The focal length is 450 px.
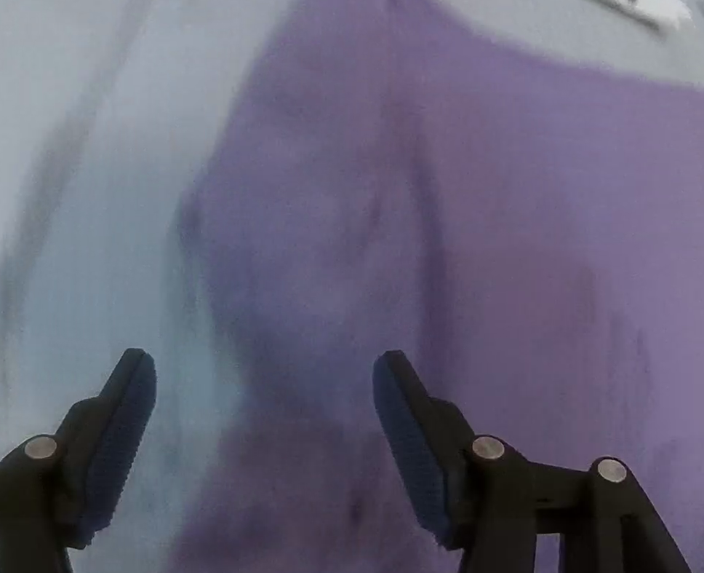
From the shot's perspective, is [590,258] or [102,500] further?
[590,258]

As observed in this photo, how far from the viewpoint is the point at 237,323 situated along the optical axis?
17.1 cm

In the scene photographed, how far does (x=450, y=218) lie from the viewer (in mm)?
206

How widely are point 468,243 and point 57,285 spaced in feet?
0.601

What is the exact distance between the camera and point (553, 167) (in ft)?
0.759

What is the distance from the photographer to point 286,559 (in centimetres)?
15.4

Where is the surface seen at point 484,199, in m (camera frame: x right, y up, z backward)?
(0.067, 0.041, -0.213)

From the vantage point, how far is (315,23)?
0.724 feet

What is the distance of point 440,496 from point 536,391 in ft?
0.450

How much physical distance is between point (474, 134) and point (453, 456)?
0.186 meters

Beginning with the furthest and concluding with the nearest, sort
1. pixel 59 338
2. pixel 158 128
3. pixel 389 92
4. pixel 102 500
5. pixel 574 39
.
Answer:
pixel 574 39 > pixel 389 92 > pixel 158 128 > pixel 59 338 > pixel 102 500

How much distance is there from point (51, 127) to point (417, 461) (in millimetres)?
211

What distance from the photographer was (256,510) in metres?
0.156

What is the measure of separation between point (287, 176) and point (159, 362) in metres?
0.097

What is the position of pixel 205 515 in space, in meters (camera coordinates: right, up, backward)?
(-0.052, -0.090, -0.150)

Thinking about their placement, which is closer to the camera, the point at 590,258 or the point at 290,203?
the point at 290,203

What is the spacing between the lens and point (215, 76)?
0.648ft

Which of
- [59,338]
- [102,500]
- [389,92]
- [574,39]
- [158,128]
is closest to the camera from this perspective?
[102,500]

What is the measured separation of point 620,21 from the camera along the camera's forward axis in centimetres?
31.1

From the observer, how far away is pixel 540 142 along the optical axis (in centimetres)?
23.4

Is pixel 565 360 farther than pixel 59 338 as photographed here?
Yes

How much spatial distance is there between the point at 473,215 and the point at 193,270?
0.132 m

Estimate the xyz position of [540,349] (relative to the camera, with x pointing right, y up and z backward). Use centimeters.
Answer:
(9.1, -3.1, -19.9)
